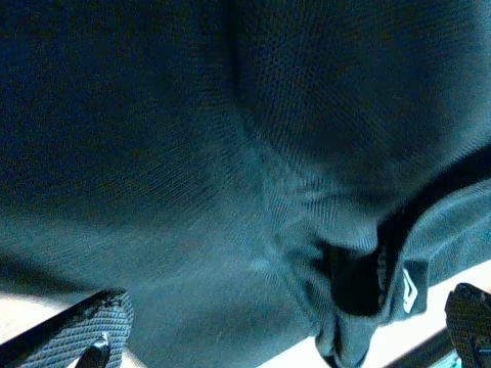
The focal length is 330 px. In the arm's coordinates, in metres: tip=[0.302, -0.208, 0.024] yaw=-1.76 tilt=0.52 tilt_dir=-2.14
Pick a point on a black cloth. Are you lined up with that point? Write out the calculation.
Black cloth: at (259, 162)
Spot straight below the gripper: (247, 235)
Offset right in the picture ≈ 0.006 m
Offset up in the picture ≈ 0.028 m
Picture right, in the arm's axes = (cos(yaw), sin(yaw)) = (cos(-1.76), sin(-1.76)) = (-0.188, -0.982)
Picture up, in the arm's axes = (-sin(yaw), cos(yaw)) = (0.982, -0.188)
Move = offset right × picture right + offset up × picture up = 0.006 × (-0.188, -0.982) + 0.028 × (0.982, -0.188) = (0.026, -0.011) m
Target = tip + move = (0.302, -0.208) + (0.026, -0.011) = (0.328, -0.219) m
Length of the move = √(0.026² + (-0.011)²) = 0.028 m
Lined up (within 0.02 m)? 0.028 ≥ 0.02, so no
